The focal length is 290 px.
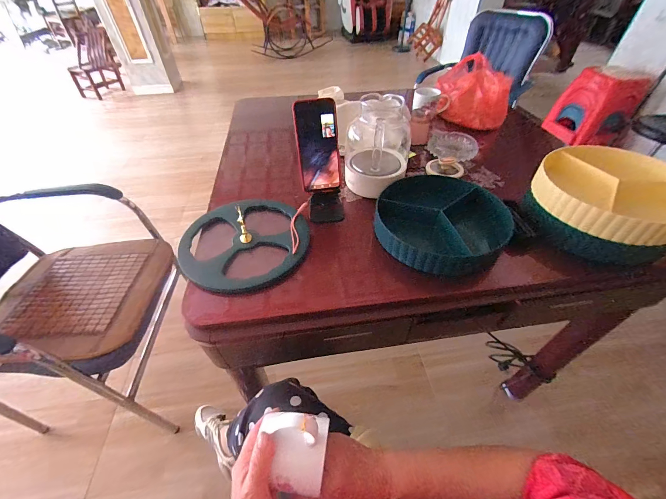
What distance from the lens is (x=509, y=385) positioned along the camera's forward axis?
103.6cm

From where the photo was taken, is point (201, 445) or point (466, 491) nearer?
point (466, 491)

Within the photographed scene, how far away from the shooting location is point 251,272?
0.507m

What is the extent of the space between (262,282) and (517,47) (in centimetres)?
184.7

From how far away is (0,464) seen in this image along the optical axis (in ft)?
3.094

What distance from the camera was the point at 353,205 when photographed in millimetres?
642

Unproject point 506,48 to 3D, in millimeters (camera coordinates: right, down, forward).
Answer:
(922, -1076, 1545)

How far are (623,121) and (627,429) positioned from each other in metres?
1.732

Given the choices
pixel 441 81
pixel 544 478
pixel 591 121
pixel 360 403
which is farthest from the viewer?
pixel 591 121

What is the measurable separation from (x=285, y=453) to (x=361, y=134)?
0.539 m

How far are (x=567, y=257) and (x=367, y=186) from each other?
16.19 inches

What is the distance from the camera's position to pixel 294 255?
0.521m

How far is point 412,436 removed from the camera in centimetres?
109.0

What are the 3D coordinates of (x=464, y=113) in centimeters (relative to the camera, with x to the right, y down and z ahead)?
(38.5, -40.3, 85.3)

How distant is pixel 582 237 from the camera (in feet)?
1.662

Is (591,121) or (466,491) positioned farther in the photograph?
(591,121)

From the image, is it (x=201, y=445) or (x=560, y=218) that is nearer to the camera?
(x=560, y=218)

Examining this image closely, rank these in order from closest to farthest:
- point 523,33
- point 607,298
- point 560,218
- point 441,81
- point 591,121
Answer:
point 560,218, point 607,298, point 441,81, point 523,33, point 591,121

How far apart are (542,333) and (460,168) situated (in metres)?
0.987

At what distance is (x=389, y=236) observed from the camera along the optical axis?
20.05 inches

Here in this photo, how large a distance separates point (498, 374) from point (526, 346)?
0.433 meters

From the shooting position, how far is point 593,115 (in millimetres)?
1681

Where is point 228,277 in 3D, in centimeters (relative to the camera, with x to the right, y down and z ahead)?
(-18.3, 4.9, 50.1)
